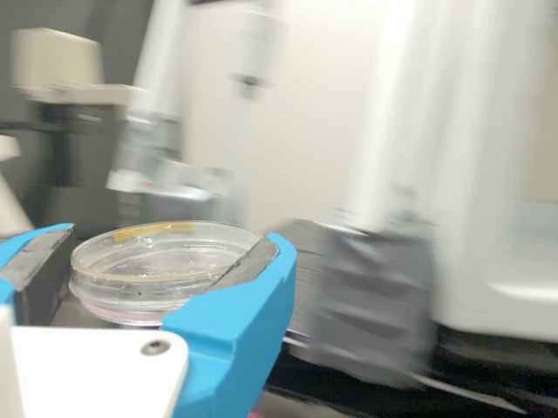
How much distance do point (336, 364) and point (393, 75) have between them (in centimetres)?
23.8

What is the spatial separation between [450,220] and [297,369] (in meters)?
0.199

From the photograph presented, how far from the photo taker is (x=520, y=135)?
0.286 meters

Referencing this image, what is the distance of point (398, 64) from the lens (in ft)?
0.982

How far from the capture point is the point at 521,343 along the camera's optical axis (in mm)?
307

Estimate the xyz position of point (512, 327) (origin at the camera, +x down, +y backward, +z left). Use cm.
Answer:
(9.1, -30.1, -17.8)

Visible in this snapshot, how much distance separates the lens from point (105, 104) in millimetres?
441

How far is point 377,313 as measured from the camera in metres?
0.315

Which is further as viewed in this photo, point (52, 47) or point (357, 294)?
point (52, 47)

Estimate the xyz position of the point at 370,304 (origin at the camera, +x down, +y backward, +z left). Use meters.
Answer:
(0.077, -0.316, -0.074)

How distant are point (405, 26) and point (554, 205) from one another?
36.1 cm

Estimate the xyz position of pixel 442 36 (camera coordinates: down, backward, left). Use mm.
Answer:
(-132, -301, -125)

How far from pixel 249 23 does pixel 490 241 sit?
0.860 ft

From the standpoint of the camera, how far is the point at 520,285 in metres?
0.317

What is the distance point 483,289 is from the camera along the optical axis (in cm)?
30.2

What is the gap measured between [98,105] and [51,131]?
0.077 m

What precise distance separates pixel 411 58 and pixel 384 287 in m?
0.178

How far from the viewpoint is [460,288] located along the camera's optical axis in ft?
1.005

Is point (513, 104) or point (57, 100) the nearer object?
point (513, 104)

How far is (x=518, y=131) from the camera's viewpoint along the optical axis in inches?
11.23
